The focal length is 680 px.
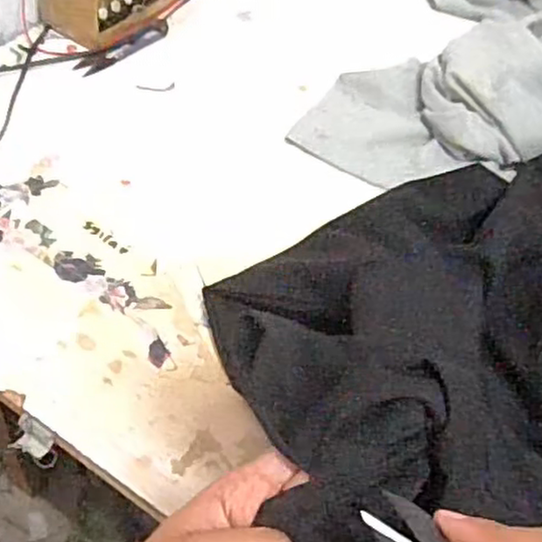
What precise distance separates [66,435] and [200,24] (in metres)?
0.460

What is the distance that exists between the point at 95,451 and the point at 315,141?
350mm

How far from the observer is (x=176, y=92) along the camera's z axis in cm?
64.7

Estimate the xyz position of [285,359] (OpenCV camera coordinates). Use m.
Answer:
(0.005, 0.042, 0.323)

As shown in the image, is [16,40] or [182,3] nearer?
[16,40]

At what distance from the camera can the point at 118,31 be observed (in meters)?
0.673

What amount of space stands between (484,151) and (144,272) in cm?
32.8

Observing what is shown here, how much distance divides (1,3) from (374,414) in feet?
1.792

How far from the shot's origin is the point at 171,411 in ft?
1.485

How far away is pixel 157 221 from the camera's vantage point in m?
0.551

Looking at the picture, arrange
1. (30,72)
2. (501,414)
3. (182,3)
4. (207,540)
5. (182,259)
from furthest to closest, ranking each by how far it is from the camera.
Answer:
(182,3) > (30,72) > (182,259) > (501,414) > (207,540)

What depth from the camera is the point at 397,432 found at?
0.276 meters

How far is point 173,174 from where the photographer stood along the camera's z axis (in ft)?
1.934

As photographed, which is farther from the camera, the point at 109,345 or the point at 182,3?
the point at 182,3

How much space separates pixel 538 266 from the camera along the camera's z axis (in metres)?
0.501

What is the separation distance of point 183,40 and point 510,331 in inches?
16.72

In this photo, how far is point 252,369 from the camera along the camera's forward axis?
313 millimetres

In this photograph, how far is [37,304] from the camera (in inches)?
18.99

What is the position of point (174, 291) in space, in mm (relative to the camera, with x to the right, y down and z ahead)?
(-74, 16, 511)

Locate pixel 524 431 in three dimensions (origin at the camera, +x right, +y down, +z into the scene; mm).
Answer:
(165, 107, 468)

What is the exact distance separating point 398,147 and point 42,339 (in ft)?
1.184

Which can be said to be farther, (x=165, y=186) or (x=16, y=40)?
(x=16, y=40)

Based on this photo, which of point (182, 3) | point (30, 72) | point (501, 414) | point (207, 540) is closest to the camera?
point (207, 540)
